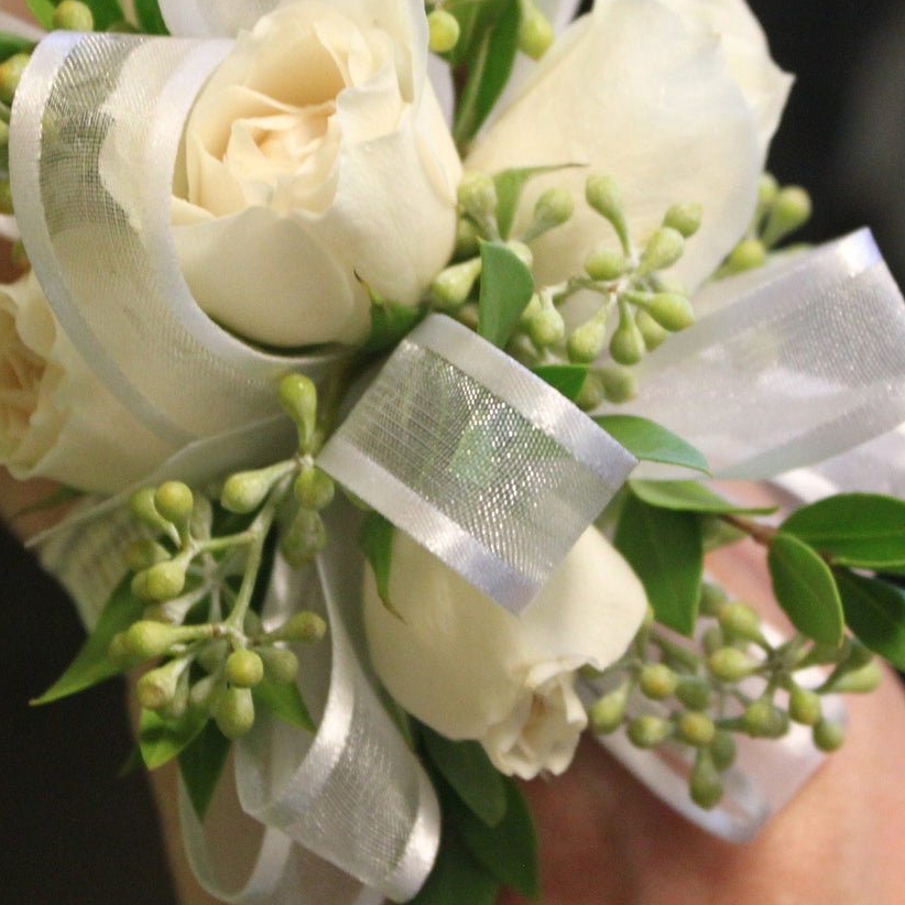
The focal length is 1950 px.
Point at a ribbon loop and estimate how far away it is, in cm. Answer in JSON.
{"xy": [128, 229], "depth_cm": 17.7}
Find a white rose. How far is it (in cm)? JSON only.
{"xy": [317, 159], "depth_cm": 17.4}
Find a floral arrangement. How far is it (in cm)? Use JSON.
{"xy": [415, 333], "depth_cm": 18.6}
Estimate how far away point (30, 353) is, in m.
0.191
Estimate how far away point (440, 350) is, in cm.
18.3
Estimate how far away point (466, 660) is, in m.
0.187
